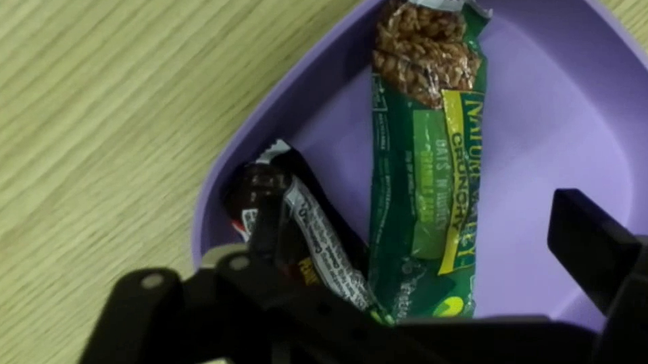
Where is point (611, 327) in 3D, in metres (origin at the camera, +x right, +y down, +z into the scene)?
(0.051, 0.026, 0.088)

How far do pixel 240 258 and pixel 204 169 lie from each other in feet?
0.288

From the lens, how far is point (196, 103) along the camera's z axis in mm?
191

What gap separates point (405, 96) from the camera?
16.7 centimetres

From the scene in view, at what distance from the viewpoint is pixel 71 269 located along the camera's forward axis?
202 mm

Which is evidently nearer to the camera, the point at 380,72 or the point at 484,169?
the point at 380,72

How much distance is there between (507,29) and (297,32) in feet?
0.279

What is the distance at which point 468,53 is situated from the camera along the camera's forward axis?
0.169 m

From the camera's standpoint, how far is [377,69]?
0.563ft

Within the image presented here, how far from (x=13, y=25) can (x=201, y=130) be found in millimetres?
75

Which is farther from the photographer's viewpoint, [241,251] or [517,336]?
[241,251]

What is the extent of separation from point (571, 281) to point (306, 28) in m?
0.167

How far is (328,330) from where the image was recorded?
8.8 centimetres

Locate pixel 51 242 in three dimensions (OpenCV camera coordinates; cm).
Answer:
(-10.8, 2.4, 19.8)

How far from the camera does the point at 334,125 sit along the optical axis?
0.199 metres

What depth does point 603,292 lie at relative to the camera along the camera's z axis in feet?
0.436

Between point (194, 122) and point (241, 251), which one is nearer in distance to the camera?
point (241, 251)
